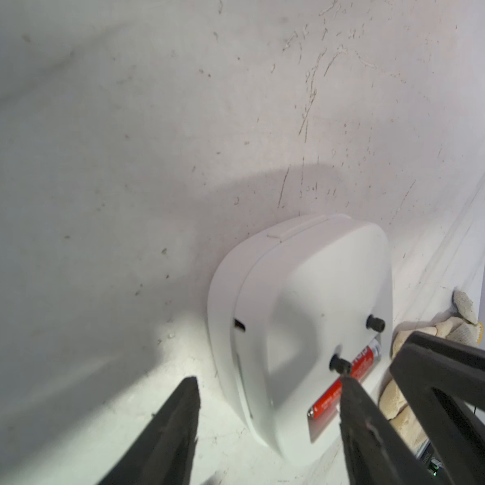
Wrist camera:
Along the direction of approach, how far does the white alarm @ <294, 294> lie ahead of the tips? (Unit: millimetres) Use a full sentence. For the fingertips to be even with the white alarm @ <294, 294>, the arm must advance 13 millimetres.
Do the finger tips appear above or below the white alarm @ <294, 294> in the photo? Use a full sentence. The finger tips appear below the white alarm @ <294, 294> in the photo.
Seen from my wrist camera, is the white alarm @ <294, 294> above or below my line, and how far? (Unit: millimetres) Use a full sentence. The gripper's vertical error to the white alarm @ <294, 294>, expressed in its own frame, is 30 millimetres up.
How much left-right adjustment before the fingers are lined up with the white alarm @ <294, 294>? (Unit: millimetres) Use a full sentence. Centering the tool tip on the white alarm @ <294, 294> calls for a sideways translation of 7 millimetres to the right.
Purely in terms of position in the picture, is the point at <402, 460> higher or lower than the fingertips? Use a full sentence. The point at <402, 460> is lower in the picture.
